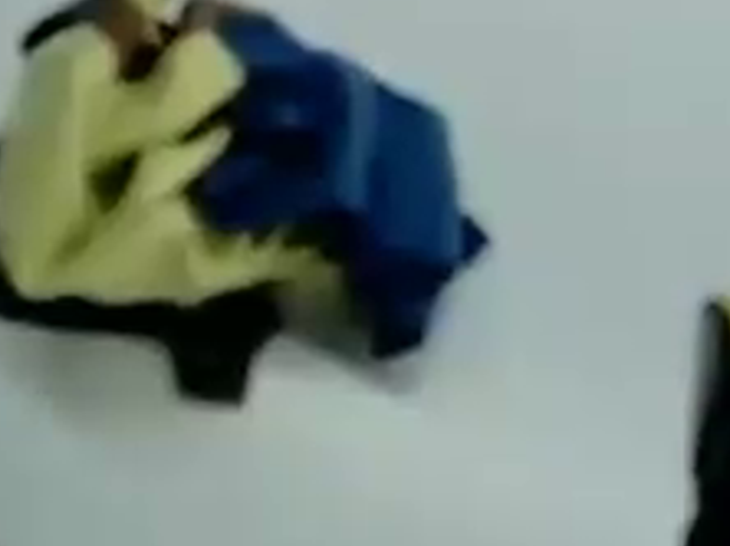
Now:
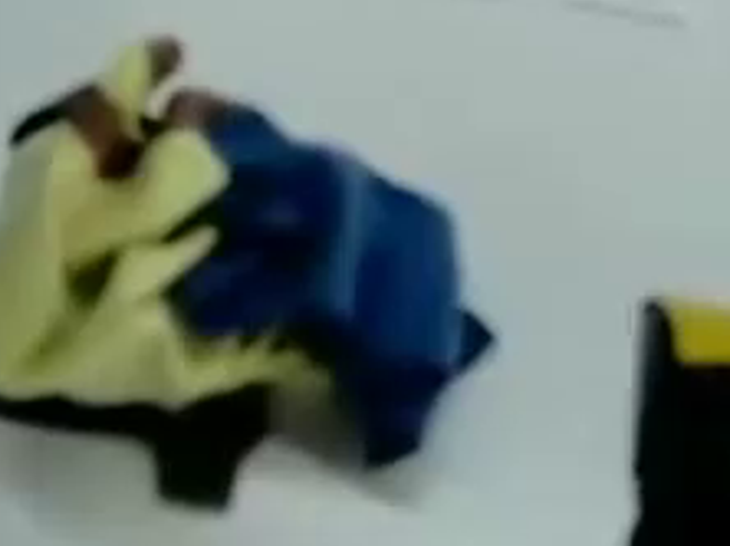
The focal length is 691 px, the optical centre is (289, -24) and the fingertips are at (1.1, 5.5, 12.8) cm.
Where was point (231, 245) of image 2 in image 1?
[245, 145]
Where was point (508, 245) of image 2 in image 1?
[497, 152]
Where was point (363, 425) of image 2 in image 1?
[370, 320]
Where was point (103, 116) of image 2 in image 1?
[125, 18]
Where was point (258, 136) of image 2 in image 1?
[271, 40]
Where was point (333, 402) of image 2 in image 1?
[342, 297]
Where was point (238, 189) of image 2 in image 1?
[253, 90]
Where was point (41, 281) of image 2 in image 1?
[62, 182]
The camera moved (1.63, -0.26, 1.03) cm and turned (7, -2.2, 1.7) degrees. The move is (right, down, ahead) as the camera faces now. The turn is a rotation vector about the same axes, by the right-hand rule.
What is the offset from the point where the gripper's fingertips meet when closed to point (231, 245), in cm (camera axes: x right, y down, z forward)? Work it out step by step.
Match in image 1: (245, 145)
Lens distortion: large, but it mostly cancels out here
Corrected for the turn = (245, 145) rotated by (-7, 2.2, -1.7) degrees = (277, 238)
Disparity in x = 277 - 231 = 46 px
Pixels from centre = 277 - 289 = -12 px
Depth = (focal length · move right - pixels from centre · move ahead) / disparity = (691 · 1.63 - (-12) · 1.03) / 46 = (1126.33 - (-12.36)) / 46 = 1138.69 / 46 = 24.8 cm
Right of the camera ≈ -2.2 cm
Down from the camera ≈ 10.2 cm
Offset = (right, down, depth) - fingertips = (-2.2, 10.2, 24.8) - (1.1, 5.5, 12.8) = (-3.3, 4.7, 12.0) cm
Is that point where the fingertips would close? no
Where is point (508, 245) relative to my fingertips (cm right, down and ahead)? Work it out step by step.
Match in image 1: (497, 152)
Lens distortion: too large to triangulate
Depth by eye ≈ 29.2 cm
Right of the camera ≈ 10.1 cm
Down from the camera ≈ 12.4 cm
Offset = (right, down, depth) - fingertips = (10.1, 12.4, 29.2) - (1.1, 5.5, 12.8) = (9.0, 6.9, 16.4) cm
Is that point where the fingertips would close? no
